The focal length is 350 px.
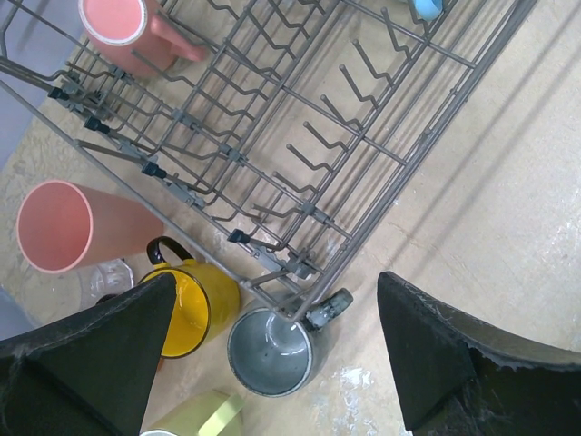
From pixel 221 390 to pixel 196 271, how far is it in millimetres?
162

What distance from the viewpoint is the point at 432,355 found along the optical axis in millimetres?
91

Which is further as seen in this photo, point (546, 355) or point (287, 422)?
point (287, 422)

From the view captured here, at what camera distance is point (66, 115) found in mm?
482

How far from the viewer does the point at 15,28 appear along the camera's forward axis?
41.2 cm

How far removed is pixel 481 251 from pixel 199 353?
338 millimetres

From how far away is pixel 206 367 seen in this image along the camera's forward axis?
1.381ft

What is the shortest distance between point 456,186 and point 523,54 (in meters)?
0.147

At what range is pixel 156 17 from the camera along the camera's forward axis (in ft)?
1.076

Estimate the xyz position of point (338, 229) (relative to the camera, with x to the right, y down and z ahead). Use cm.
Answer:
(4.7, 0.9, 38.9)

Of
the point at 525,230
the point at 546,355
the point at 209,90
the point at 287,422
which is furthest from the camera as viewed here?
the point at 209,90

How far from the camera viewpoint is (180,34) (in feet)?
1.181

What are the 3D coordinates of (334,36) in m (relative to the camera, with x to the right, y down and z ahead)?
(0.045, -0.209, 0.397)

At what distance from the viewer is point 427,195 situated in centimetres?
37.0

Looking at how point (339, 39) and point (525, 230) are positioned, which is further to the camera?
point (339, 39)

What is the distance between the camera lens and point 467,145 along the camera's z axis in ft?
1.188

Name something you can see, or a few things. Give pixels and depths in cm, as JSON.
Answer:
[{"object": "yellow mug", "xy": [195, 304], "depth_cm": 42.2}, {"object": "pink tumbler", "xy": [73, 227], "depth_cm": 38.2}, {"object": "grey mug", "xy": [272, 350], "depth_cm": 39.0}, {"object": "yellow-green cup", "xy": [195, 418], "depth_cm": 33.4}]

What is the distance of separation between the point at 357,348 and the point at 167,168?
31.0 centimetres
